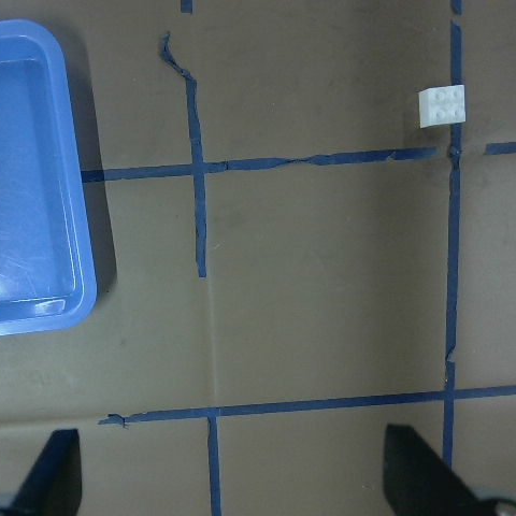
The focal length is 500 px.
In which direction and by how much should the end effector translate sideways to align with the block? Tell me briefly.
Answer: 8.0 inches right.
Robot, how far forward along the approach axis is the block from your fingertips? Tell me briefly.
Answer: Approx. 11.4 inches.
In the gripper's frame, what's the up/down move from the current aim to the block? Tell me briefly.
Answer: About 6.3 inches up.
